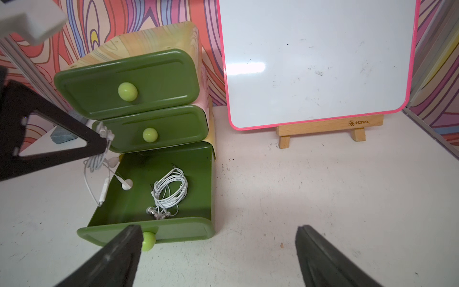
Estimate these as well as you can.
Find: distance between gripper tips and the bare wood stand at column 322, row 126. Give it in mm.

330 millimeters

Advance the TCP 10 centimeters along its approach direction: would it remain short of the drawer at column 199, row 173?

yep

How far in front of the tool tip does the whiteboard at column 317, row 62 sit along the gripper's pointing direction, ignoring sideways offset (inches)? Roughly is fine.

11 inches

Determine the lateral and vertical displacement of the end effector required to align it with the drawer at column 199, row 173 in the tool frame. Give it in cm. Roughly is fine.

5 centimeters to the left and 12 centimeters down

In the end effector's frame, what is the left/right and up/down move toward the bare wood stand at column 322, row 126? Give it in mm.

209 millimeters to the right and 33 millimeters down

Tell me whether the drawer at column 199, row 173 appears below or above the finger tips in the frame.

above

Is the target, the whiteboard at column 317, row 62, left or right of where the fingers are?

right

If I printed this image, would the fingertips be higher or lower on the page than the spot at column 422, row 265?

higher

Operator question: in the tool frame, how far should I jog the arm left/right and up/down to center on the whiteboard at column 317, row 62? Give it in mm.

185 millimeters to the right and 80 millimeters up

